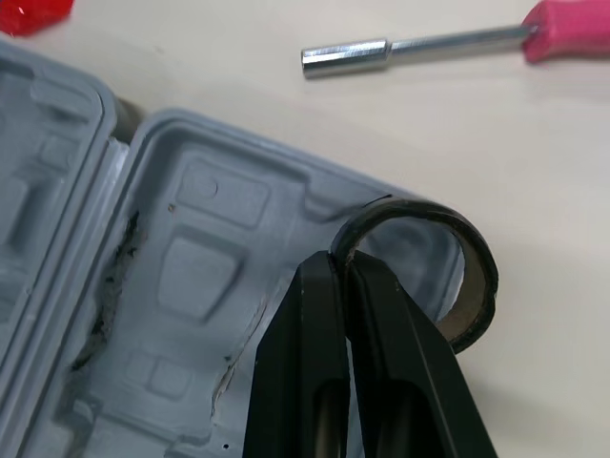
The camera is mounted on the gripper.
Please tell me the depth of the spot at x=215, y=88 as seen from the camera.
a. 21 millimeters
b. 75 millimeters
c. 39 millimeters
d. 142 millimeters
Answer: d
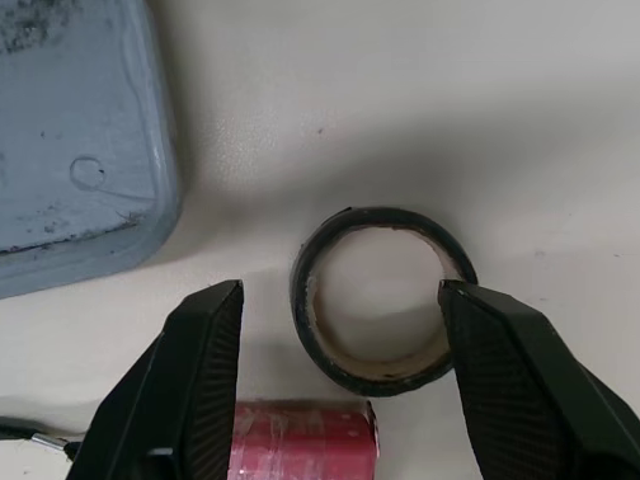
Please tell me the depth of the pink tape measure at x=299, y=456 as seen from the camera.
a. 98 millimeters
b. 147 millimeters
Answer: a
